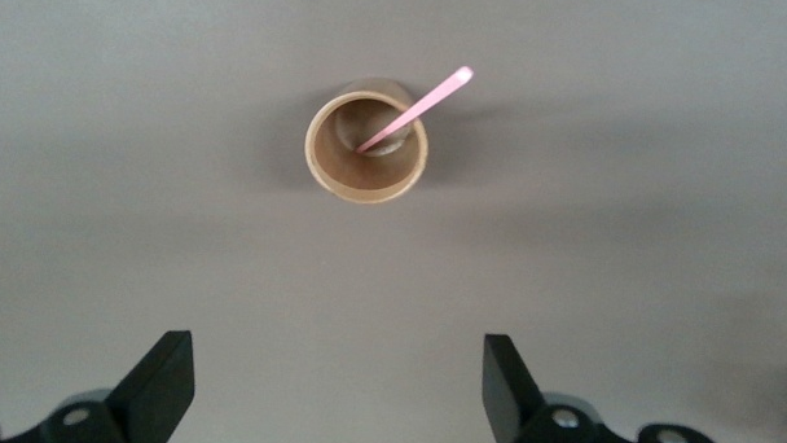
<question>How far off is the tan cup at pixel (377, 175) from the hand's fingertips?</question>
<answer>9.8 inches</answer>
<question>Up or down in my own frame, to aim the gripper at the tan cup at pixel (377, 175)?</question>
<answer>up</answer>
